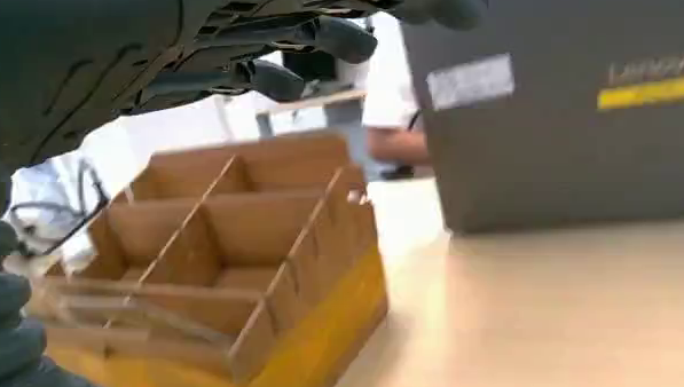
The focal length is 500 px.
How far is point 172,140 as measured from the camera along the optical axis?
2.222 feet

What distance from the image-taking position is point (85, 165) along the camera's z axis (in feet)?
2.741

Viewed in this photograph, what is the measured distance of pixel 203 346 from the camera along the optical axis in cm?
22.9

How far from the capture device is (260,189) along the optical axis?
369 millimetres

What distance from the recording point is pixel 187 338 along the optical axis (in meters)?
0.237

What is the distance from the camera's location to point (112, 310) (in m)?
0.272

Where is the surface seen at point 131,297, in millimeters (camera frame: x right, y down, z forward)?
(-118, 58, 280)

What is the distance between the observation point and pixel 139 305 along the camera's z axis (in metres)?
0.268

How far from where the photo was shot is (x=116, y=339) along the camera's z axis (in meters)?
0.261

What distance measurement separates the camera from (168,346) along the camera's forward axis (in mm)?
240
